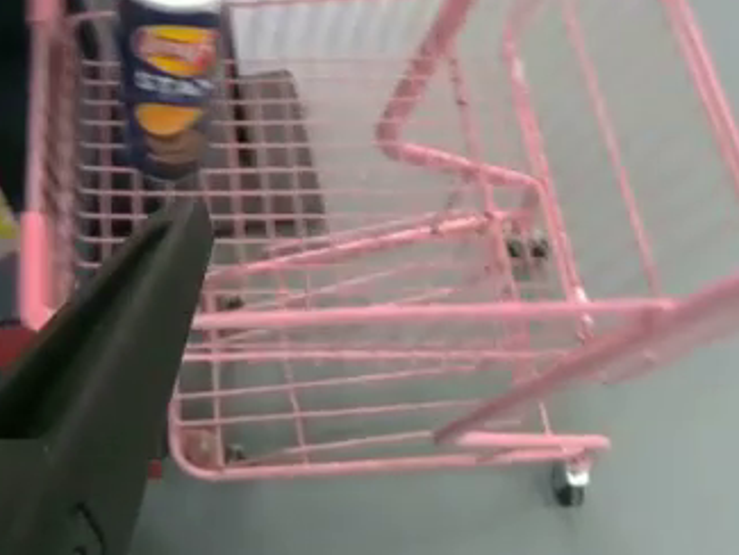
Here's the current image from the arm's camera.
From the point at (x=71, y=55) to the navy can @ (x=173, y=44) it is 0.150 m.
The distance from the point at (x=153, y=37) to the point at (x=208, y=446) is 0.688 m.
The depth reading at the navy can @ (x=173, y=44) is 0.475 m.
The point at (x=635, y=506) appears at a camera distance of 1.192 m.
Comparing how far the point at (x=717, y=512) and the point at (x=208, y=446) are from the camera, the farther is the point at (x=717, y=512).
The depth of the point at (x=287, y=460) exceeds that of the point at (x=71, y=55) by 0.508 m.
